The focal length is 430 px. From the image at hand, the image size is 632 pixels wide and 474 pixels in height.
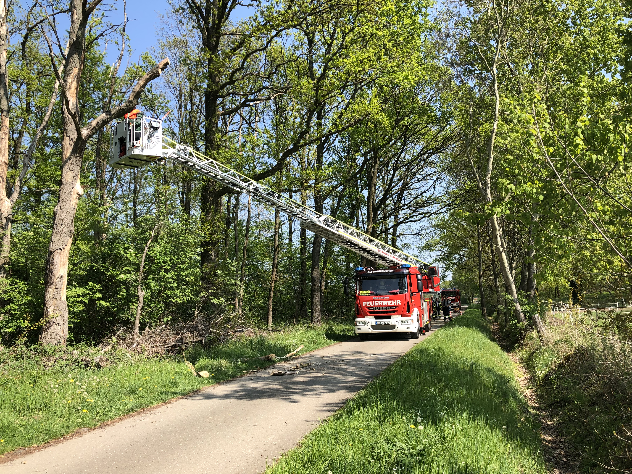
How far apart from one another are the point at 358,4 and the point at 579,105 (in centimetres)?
1033

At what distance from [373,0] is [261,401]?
15.6m

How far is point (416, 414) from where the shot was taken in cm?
588

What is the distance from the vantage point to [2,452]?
541cm

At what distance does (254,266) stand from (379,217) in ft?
35.1

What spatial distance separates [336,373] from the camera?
10.4 meters

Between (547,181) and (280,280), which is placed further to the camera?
(280,280)

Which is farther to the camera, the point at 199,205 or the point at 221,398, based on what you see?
the point at 199,205

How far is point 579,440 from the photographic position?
7.00 meters

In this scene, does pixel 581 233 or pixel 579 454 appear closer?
pixel 579 454

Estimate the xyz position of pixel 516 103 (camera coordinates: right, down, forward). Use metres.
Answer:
(5.58, -3.72, 12.01)

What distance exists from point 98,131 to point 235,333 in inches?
545

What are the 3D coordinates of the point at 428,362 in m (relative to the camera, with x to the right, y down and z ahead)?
(2.63, 2.91, 10.05)

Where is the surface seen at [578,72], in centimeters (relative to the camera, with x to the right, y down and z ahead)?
(1120, -701, 1838)

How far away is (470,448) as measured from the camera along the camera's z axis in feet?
16.0

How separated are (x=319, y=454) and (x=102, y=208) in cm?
1258

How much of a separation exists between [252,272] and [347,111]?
1873 cm

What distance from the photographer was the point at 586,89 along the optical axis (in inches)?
356

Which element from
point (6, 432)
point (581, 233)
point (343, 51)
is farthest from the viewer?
point (343, 51)

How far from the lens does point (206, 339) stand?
46.6 ft

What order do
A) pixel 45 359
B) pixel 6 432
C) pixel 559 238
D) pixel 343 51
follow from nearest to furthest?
pixel 6 432 < pixel 559 238 < pixel 45 359 < pixel 343 51

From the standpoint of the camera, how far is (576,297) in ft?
43.4

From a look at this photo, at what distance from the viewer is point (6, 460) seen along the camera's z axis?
5.25 metres
